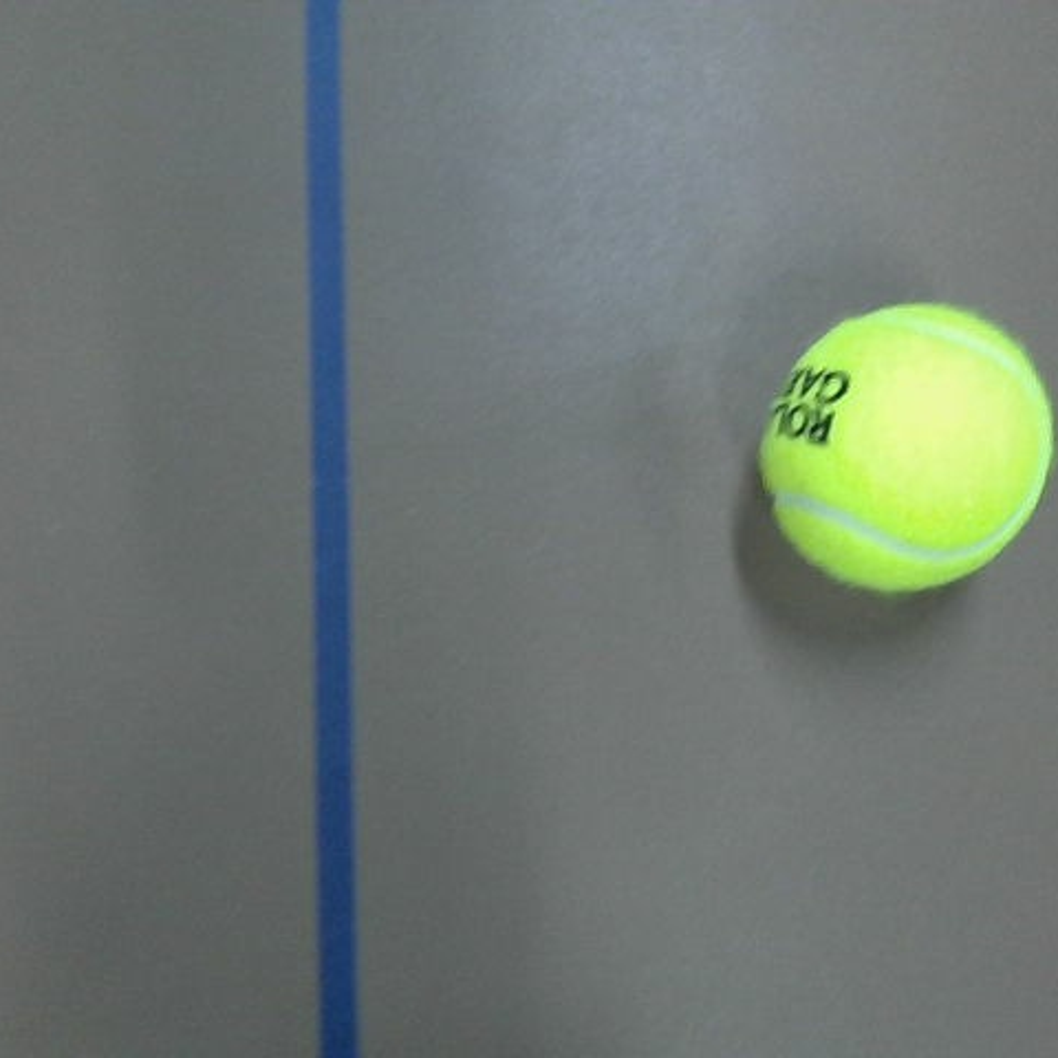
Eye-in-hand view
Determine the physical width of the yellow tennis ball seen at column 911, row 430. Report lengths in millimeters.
About 70 millimeters.
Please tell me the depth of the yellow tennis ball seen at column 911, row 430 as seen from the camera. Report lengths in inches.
I'd estimate 9.3 inches.
